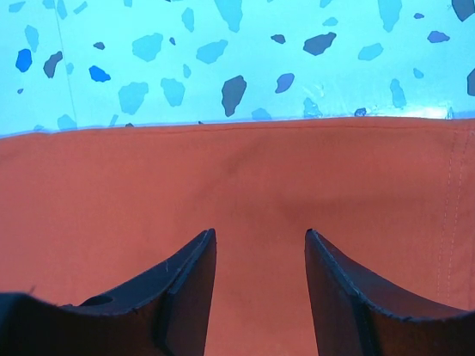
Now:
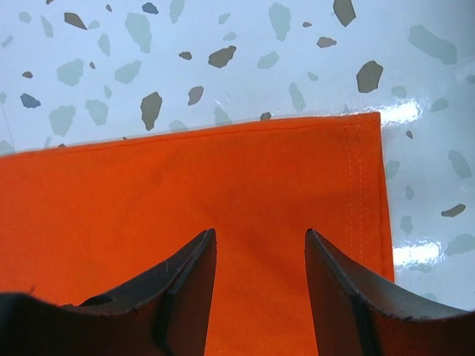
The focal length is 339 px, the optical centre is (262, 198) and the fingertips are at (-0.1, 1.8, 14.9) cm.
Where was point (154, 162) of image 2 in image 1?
[231, 151]
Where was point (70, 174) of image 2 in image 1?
[135, 157]
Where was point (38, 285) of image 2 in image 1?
[89, 270]
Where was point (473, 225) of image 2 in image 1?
out of view
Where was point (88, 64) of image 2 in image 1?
[168, 40]
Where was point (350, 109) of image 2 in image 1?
[455, 112]
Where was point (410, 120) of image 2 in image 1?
out of view
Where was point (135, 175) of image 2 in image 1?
[208, 163]
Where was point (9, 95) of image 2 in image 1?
[76, 66]
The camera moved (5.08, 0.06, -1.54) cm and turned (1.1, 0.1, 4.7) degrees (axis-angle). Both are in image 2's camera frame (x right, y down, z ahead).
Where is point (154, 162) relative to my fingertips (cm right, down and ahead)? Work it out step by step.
In image 1: (231, 151)
Lens distortion: small
Corrected for the turn = (231, 151) rotated by (-1.1, -0.1, -4.7) degrees = (227, 160)
Disparity in x = 227 - 154 = 73 px
Pixels from centre = 227 - 262 = -35 px
Depth = (focal length * move right - pixels from centre * move ahead) / disparity = (339 * 5.08 - (-35) * (-1.54)) / 73 = (1722.12 - 53.9) / 73 = 1668.22 / 73 = 22.9 cm
Right of the camera = (x - centre x) * depth / focal length = (154 - 262) * 22.9 / 339 = -7.3 cm
Down from the camera = (y - centre y) * depth / focal length = (162 - 198) * 22.9 / 339 = -2.4 cm
Offset = (right, down, depth) - fingertips = (-7.3, -2.4, 22.9) - (-0.1, 1.8, 14.9) = (-7.2, -4.2, 8.0) cm
Between the fingers? no
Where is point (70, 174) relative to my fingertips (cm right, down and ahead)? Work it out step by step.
In image 1: (135, 157)
Lens distortion: small
Corrected for the turn = (135, 157) rotated by (-1.1, -0.1, -4.7) degrees = (132, 174)
Disparity in x = 132 - 70 = 62 px
Pixels from centre = 132 - 262 = -130 px
Depth = (focal length * move right - pixels from centre * move ahead) / disparity = (339 * 5.08 - (-130) * (-1.54)) / 62 = (1722.12 - 200.2) / 62 = 1521.92 / 62 = 24.5 cm
Right of the camera: about -14.1 cm
Down from the camera: about -1.7 cm
Offset = (right, down, depth) - fingertips = (-14.1, -1.7, 24.5) - (-0.1, 1.8, 14.9) = (-14.0, -3.5, 9.6) cm
Between the fingers? no
